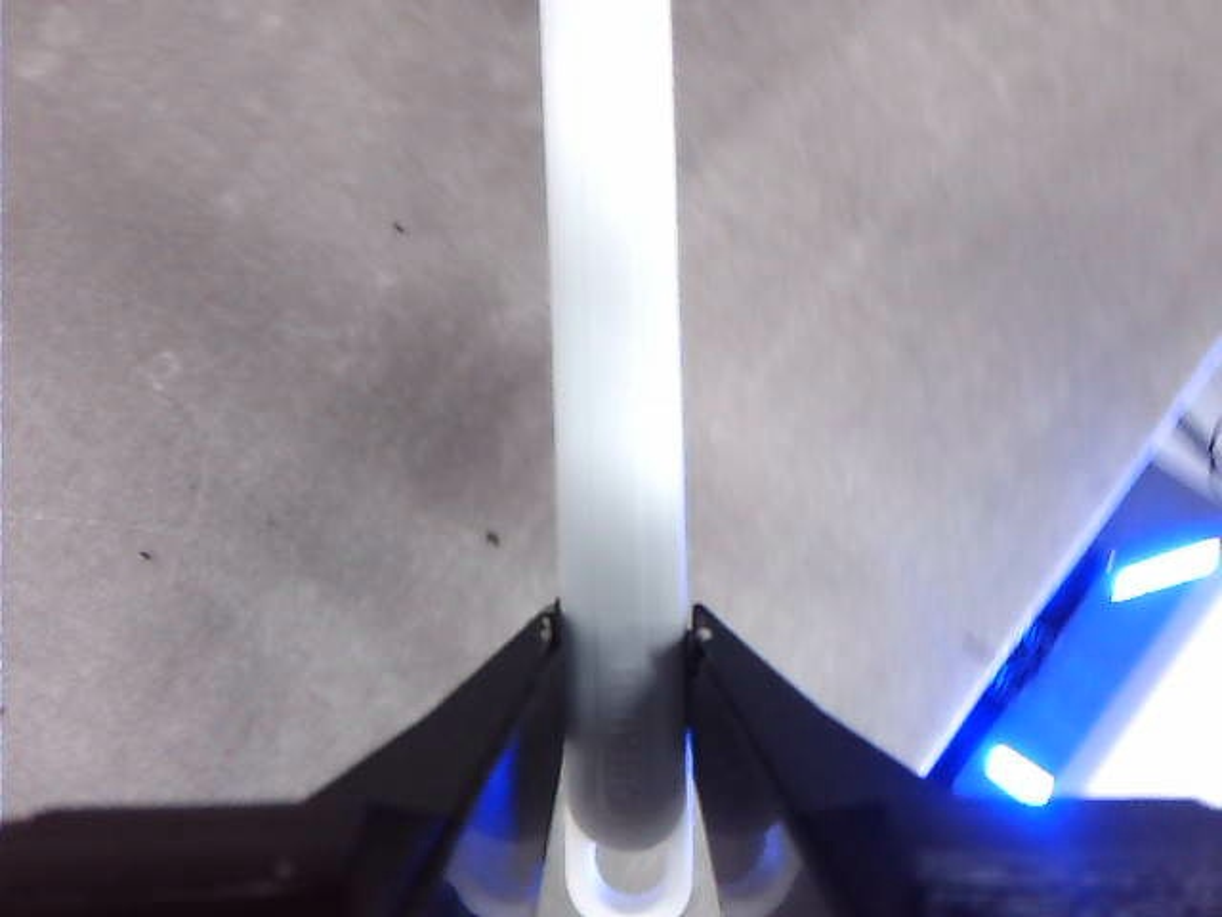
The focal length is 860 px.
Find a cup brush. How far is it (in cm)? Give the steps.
Location: (611, 383)
Opposite edges: (556, 460), (684, 456)
Apparent size = √((684 − 556)² + (460 − 456)²) = 128 px
Actual size ≈ 1.7 cm
Depth = focal length × actual size ÷ apparent size = 860 × 1.7 ÷ 128 = 11.4 cm
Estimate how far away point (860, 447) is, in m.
0.28
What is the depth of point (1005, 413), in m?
0.28
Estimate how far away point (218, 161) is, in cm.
32.6
